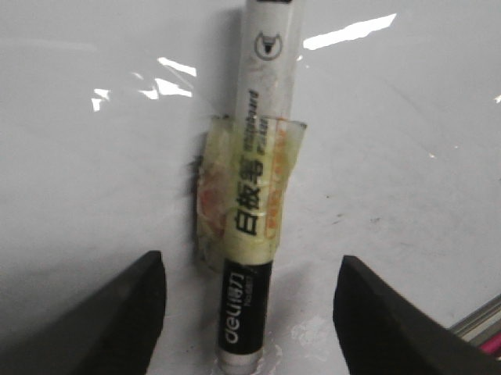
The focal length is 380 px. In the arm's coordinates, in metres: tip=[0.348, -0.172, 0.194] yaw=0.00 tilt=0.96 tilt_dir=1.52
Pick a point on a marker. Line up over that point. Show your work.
Marker: at (254, 196)
Going straight down, the gripper lands at: (249, 281)
Error right in the image ≈ -0.003 m
Error up in the image ≈ 0.009 m
Image right, in the arm's axes = (cos(yaw), sin(yaw)) = (cos(0.00), sin(0.00)) = (1.000, 0.000)
Image up, in the arm's axes = (-sin(yaw), cos(yaw)) = (0.000, 1.000)
Move = error right × image right + error up × image up = -0.003 × (1.000, 0.000) + 0.009 × (0.000, 1.000) = (-0.003, 0.009) m
Goal = tip + move = (0.348, -0.172) + (-0.003, 0.009) = (0.345, -0.163) m
Distance to move = √((-0.003)² + 0.009²) = 0.009 m
Already lined up (within 0.02 m)? 0.009 < 0.02, so yes
